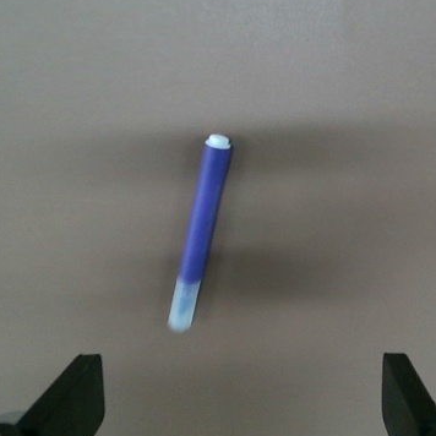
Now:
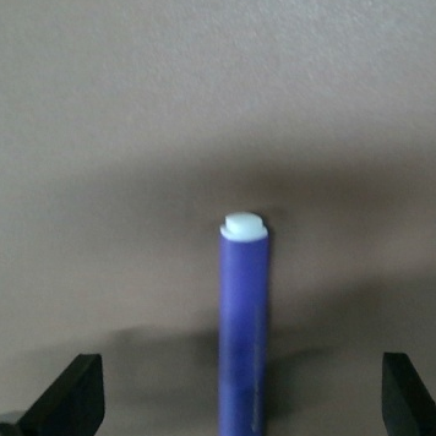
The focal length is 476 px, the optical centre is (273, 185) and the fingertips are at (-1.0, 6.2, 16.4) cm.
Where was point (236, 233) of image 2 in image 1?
[216, 143]
